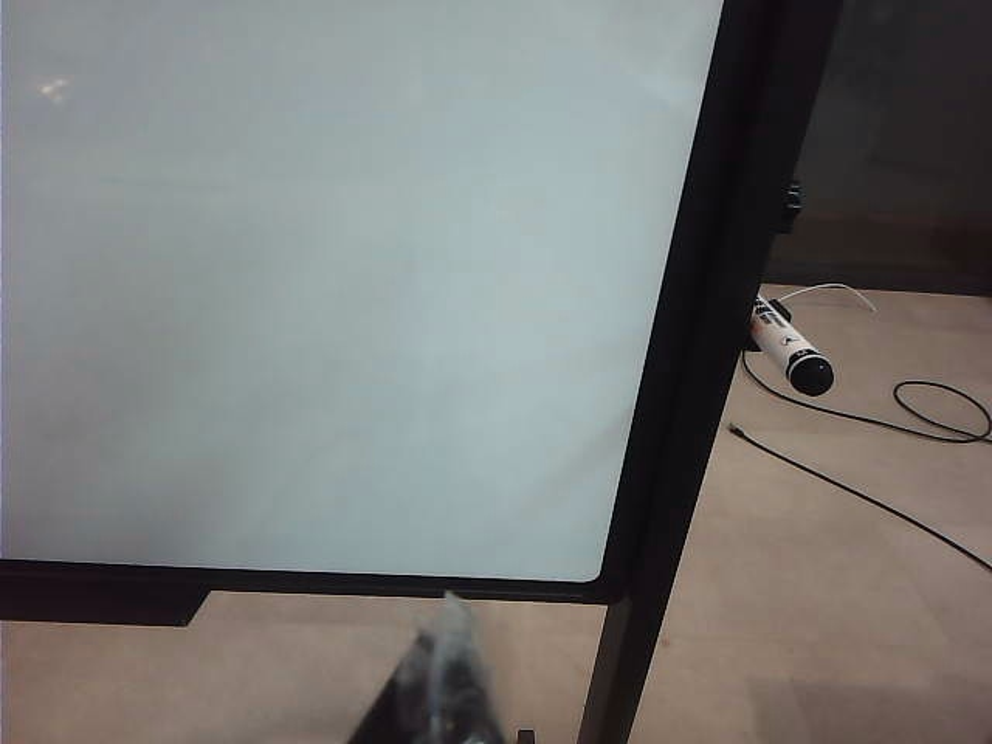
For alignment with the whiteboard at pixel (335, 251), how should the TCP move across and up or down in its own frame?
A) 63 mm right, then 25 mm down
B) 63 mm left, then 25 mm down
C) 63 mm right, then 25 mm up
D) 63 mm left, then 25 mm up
B)
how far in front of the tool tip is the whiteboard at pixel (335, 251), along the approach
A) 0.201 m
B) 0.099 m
A)
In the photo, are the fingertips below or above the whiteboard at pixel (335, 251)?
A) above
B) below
B)
